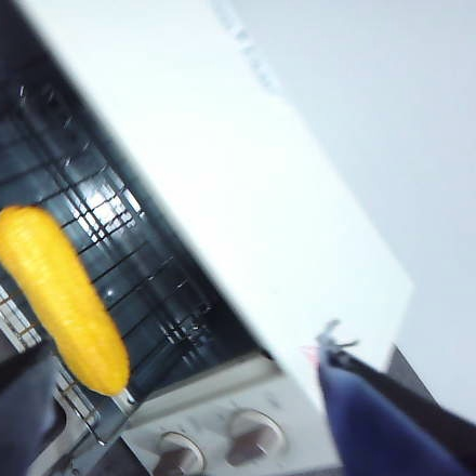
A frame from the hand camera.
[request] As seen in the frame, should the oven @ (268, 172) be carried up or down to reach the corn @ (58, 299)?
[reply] down
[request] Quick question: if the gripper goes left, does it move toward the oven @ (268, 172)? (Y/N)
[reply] N
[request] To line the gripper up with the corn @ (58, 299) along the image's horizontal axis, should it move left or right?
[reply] left
